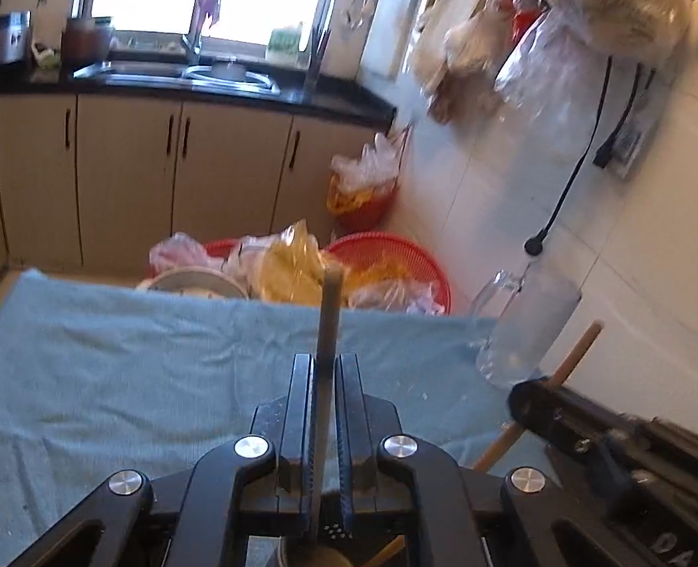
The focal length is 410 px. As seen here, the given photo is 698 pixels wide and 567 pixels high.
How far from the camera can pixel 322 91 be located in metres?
1.487

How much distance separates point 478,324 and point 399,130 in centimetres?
87.9

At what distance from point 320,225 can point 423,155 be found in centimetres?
52.4

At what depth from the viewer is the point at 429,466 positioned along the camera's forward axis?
7.5 centimetres

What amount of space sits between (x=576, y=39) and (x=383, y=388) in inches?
24.08

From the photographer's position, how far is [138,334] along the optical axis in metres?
0.397

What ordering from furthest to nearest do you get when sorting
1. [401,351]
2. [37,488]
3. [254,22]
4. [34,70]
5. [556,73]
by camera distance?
[254,22]
[34,70]
[556,73]
[401,351]
[37,488]

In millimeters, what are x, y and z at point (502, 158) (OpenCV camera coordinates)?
(334, -263, 807)

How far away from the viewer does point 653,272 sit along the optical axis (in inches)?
18.56

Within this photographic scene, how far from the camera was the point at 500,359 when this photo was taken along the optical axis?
491 millimetres

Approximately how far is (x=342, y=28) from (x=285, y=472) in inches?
72.50

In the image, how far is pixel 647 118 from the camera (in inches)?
18.08

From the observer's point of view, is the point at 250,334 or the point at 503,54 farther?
the point at 503,54

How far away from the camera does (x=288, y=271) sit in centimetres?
79.1

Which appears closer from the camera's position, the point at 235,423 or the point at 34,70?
the point at 235,423

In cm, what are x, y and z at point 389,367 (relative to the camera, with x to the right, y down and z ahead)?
(4.8, 9.9, 47.5)

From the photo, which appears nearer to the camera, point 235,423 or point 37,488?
point 37,488

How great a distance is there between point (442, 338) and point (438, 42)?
769 mm

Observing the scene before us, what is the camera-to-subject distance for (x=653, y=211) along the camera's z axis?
1.541ft

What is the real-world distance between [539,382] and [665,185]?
1.697ft

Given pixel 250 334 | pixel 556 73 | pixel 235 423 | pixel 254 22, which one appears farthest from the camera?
pixel 254 22

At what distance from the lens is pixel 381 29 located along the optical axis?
1357 mm

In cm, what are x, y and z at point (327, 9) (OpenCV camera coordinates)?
(-8.0, -119.7, 150.2)
